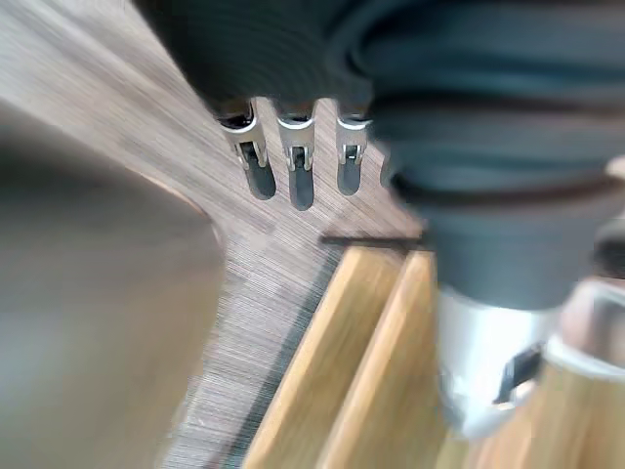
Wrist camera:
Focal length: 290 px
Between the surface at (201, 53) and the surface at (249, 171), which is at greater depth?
It's the surface at (249, 171).
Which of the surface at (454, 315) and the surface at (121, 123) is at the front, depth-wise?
I'd say the surface at (454, 315).
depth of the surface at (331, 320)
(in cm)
Depth: 55.2 centimeters.
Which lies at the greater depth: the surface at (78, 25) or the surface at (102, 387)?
The surface at (78, 25), I'd say.
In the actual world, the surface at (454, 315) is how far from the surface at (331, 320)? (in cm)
Around 49.7 centimeters.
